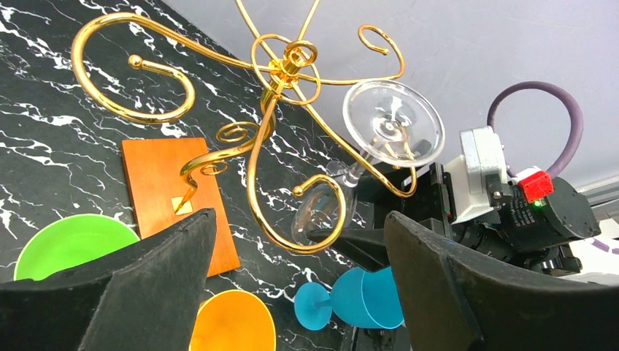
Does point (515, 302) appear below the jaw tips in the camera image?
yes

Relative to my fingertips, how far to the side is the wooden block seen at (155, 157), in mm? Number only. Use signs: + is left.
209

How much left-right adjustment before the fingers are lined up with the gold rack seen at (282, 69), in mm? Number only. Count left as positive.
12

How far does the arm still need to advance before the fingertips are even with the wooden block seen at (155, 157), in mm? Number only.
229

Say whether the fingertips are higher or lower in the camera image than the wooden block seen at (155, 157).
lower

